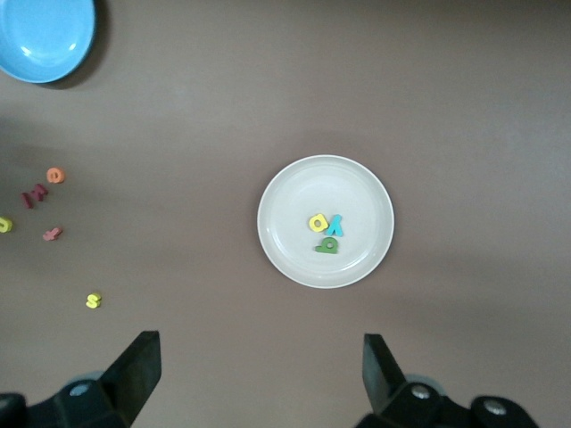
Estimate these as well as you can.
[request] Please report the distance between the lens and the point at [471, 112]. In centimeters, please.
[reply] 47.7 cm or so.
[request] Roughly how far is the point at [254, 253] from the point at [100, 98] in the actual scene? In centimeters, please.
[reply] The distance is about 35.0 cm.
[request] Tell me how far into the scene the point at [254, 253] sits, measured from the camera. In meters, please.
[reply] About 0.551 m.
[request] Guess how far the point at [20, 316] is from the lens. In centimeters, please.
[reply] I'd estimate 63.1 cm.
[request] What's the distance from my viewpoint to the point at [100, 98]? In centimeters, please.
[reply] Maybe 54.8 cm.
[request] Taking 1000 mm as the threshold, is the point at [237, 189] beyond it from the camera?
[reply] no
